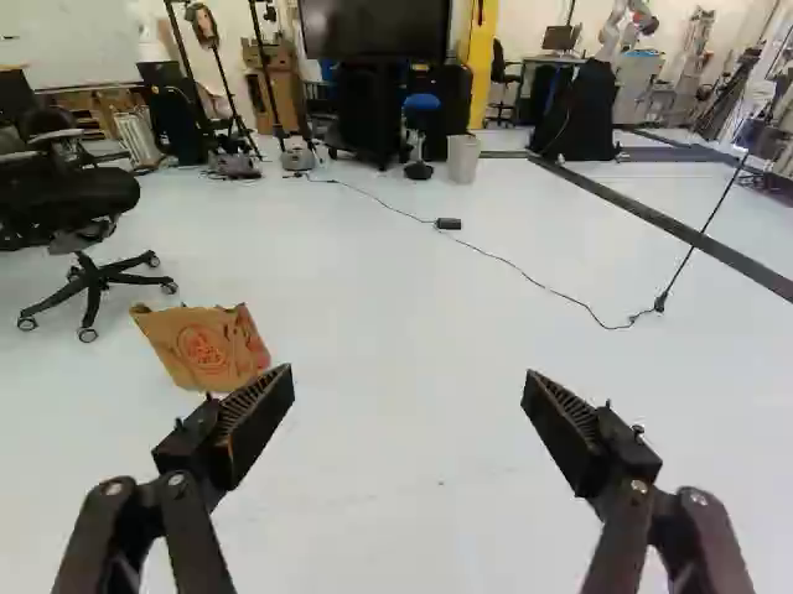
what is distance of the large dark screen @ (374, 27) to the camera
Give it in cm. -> 249.9
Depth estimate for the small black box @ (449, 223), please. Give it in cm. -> 213.0
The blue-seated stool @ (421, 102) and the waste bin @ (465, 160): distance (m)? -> 0.631
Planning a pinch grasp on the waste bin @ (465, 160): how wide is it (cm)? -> 29.0
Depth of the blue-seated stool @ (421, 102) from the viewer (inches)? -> 93.9
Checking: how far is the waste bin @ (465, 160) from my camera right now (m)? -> 2.753
